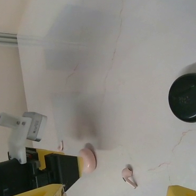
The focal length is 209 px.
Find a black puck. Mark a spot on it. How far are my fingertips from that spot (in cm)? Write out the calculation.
Where the fingertips would meet: pixel (115, 194), depth ≈ 9.4 cm
Black puck: pixel (192, 96), depth ≈ 19.8 cm
Ahead = object depth - fingertip depth = 19.8 - 9.4 = 10.4 cm
Right of the fingertips ≈ 7.5 cm
Down from the fingertips ≈ -5.5 cm
Distance = sqrt(ahead^2 + right^2 + down^2) = sqrt(10.4^2 + 7.5^2 + (-5.5)^2) = 14.0 cm
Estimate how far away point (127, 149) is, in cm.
32.0
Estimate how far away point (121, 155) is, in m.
0.335
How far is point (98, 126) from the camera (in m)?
0.384
